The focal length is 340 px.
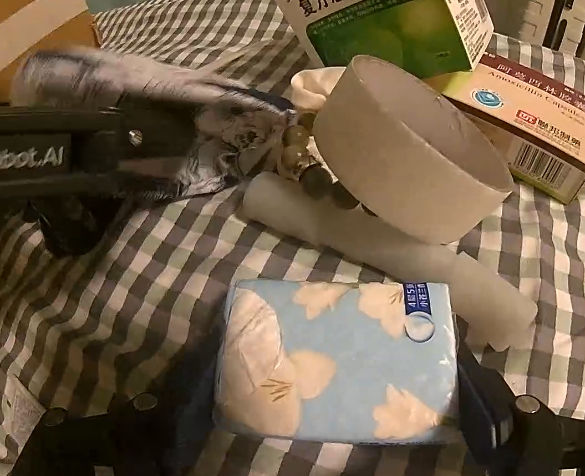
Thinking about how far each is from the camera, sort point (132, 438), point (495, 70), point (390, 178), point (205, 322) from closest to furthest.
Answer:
point (132, 438)
point (390, 178)
point (205, 322)
point (495, 70)

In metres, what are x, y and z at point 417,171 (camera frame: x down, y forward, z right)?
(-0.021, 0.099, 0.038)

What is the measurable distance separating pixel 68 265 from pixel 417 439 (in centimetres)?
17.5

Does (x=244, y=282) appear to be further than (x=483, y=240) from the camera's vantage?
No

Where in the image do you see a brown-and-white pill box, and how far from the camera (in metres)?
(537, 127), 0.126 metres

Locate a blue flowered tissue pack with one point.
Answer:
(337, 360)

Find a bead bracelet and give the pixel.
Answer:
(304, 160)

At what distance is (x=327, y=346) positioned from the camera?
9.0 centimetres

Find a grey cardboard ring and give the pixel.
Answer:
[415,149]

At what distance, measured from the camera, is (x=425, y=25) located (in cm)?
12.4

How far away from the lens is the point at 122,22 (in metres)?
0.319

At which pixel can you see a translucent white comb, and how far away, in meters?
(393, 249), 0.120 meters

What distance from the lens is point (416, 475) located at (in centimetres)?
8.4

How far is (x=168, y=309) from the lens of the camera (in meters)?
0.132

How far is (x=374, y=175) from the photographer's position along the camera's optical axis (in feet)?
0.348

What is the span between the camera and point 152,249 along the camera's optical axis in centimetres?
15.1

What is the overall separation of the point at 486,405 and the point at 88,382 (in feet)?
0.464

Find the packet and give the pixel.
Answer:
(143, 94)

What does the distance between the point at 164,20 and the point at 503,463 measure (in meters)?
0.411

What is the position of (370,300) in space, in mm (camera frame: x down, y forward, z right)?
(18, 96, 22)

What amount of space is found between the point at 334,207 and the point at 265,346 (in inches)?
2.36

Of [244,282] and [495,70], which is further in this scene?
[495,70]

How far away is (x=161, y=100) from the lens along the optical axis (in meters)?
0.113
